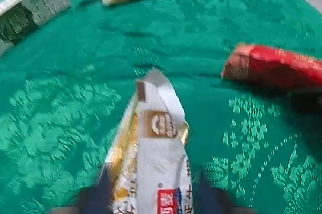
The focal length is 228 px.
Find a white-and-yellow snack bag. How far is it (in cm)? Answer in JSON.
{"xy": [152, 185], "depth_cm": 8.8}
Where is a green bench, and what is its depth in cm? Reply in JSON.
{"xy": [45, 119], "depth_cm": 16.1}
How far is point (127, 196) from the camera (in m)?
0.09
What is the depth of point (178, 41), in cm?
19.9
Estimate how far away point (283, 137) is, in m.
0.14
